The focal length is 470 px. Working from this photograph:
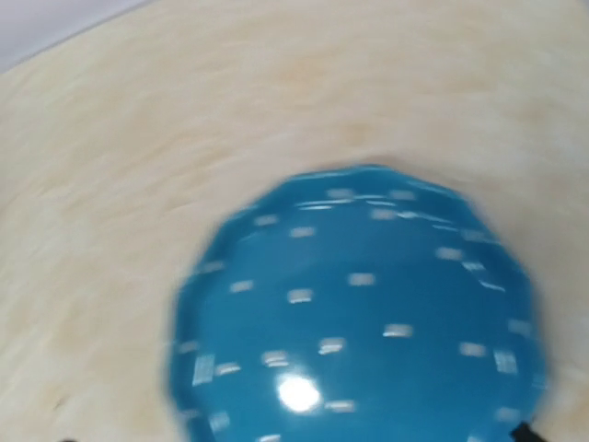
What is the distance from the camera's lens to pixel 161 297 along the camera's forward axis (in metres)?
0.299

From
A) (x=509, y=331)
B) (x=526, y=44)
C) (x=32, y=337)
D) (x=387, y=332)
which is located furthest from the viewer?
(x=32, y=337)

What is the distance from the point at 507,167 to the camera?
254mm

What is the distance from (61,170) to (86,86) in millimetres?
99

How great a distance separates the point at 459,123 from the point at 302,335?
6.22 inches

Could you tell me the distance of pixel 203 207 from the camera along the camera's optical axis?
12.47 inches

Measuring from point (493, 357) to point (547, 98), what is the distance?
0.162m

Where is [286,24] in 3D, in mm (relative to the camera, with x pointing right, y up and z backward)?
(-3, 161, -367)

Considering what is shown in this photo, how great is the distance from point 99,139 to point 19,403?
22.5 cm

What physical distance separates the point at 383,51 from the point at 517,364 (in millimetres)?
226

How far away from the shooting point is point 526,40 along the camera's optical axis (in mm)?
283

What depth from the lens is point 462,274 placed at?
0.228 m

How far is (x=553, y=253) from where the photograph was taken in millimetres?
226

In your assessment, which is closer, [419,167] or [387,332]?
[387,332]

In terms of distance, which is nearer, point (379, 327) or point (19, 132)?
point (379, 327)

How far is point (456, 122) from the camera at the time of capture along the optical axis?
0.277 m

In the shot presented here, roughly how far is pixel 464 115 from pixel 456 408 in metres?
0.172

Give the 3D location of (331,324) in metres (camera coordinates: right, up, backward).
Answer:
(0.022, -0.054, -0.243)

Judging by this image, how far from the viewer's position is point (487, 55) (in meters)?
0.288

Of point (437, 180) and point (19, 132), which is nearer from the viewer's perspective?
point (437, 180)

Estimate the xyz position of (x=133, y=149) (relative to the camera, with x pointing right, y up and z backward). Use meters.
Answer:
(-0.127, 0.058, -0.368)

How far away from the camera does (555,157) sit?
0.806ft

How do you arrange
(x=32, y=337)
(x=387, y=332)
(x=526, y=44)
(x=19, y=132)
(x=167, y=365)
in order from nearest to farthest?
1. (x=387, y=332)
2. (x=167, y=365)
3. (x=526, y=44)
4. (x=32, y=337)
5. (x=19, y=132)
